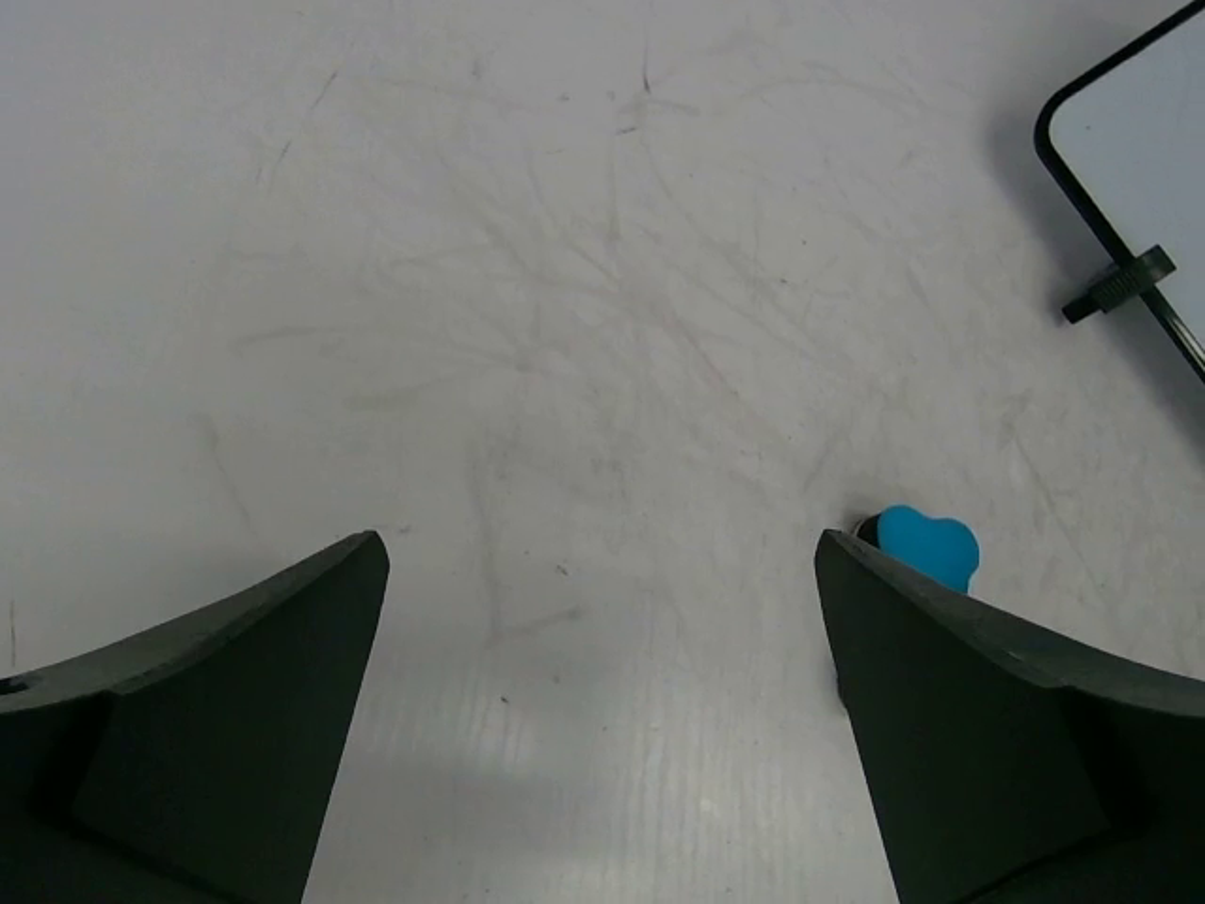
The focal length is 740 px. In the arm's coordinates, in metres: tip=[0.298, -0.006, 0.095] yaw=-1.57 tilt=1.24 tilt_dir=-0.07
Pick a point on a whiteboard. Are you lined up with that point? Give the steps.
Whiteboard: at (1123, 130)
Spot straight below the gripper: (542, 613)
Gap right in the picture ≈ 0.236 m
Gap up in the picture ≈ 0.205 m
Picture right, in the arm's axes = (cos(yaw), sin(yaw)) = (cos(-1.57), sin(-1.57)) = (0.001, -1.000)
Picture up, in the arm's axes = (-sin(yaw), cos(yaw)) = (1.000, 0.001)
Move = gap right × picture right + gap up × picture up = 0.236 × (0.001, -1.000) + 0.205 × (1.000, 0.001) = (0.205, -0.236) m
Goal = tip + move = (0.298, -0.006) + (0.205, -0.236) = (0.503, -0.242) m
Distance to move = √(0.205² + (-0.236)²) = 0.313 m
Lined up (within 0.02 m)? 0.313 ≥ 0.02, so no
